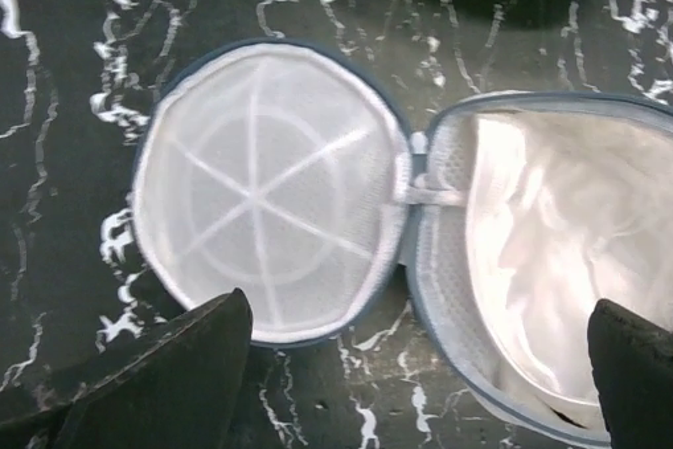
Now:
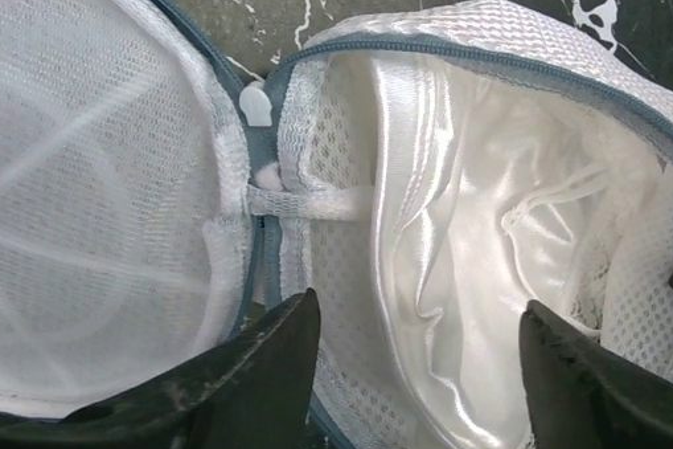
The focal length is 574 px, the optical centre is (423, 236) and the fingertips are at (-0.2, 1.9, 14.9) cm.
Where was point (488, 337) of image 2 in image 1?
[562, 318]
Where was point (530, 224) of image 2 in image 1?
[610, 256]
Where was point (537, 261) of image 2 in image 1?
[615, 283]
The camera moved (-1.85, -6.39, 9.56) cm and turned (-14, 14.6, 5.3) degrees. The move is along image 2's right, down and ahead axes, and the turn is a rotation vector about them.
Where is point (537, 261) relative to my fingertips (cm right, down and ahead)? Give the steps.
Same point in image 1: (615, 283)
Lens distortion: small
Without the rotation = (615, 283) rotated by (14, -14.6, -5.3) degrees = (460, 132)
Shift in y = 132 − 261 = -129 px
Pixels from centre = 132 − 236 = -104 px
Depth = (focal length × move down − pixels from centre × move ahead) / shift = (574 × (-6.39) − (-104) × 9.56) / (-129) = (-3667.86 − (-994.24)) / (-129) = -2673.62 / (-129) = 20.7 cm
Right of the camera = (x − centre x) × depth / focal length = (537 − 423) × 20.7 / 574 = 4.1 cm
Down from the camera = (y − centre y) × depth / focal length = (261 − 236) × 20.7 / 574 = 0.9 cm
From the fingertips = (right, down, depth) − fingertips = (4.1, 0.9, 20.7) − (-0.2, 1.9, 14.9) = (4.3, -1.0, 5.8) cm
Between the fingers? no
